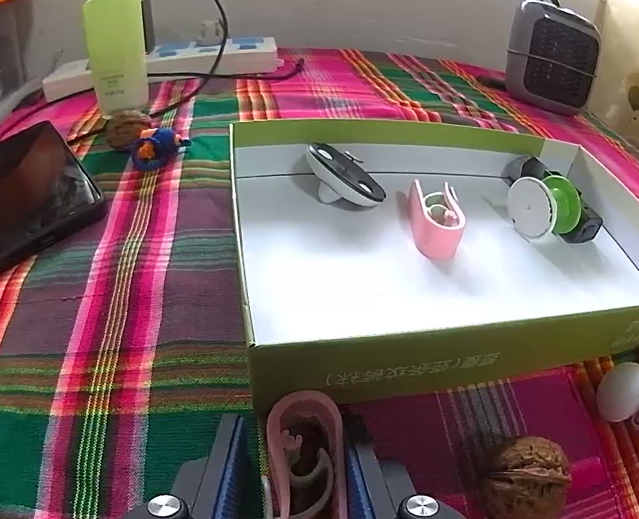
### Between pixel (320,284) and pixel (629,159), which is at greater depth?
pixel (629,159)

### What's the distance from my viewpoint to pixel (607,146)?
383mm

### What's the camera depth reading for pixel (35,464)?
101mm

